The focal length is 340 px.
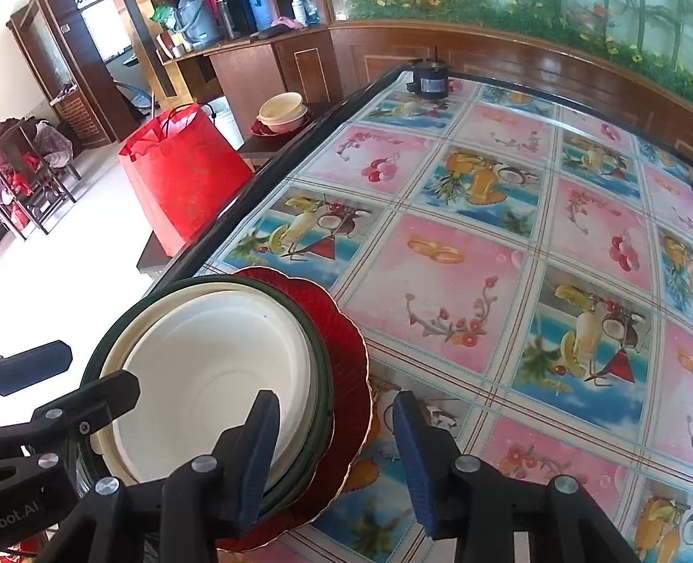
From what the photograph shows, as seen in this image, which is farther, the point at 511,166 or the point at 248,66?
the point at 248,66

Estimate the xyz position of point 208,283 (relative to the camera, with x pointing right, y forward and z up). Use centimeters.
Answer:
(-9.2, 21.5, -0.1)

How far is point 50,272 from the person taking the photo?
164.7 cm

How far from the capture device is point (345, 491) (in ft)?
0.62

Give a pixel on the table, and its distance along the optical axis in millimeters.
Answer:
(533,279), 264 millimeters

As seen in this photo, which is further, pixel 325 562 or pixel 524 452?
pixel 524 452

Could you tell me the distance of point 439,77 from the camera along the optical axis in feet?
1.49

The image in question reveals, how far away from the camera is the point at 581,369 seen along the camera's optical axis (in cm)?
21.1

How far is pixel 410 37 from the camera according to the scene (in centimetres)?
102.0

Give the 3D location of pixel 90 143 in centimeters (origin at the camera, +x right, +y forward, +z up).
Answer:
(-295.5, 292.3, 170.7)

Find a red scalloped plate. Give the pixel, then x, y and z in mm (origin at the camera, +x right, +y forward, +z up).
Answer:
(348, 356), at (1, 202, -45)

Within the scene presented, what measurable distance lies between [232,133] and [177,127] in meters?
1.18

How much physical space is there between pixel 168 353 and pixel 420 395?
0.572 ft

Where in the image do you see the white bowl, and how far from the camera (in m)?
[207, 390], 0.206 m

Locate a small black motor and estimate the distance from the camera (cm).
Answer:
[428, 80], 46.0 cm

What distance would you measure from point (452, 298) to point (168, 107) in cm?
233.9

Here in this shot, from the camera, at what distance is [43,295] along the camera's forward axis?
1525 millimetres

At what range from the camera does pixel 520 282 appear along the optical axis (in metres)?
0.26

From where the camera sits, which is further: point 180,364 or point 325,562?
point 180,364

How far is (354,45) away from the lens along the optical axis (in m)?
1.15

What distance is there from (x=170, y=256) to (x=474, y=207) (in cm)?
70.5
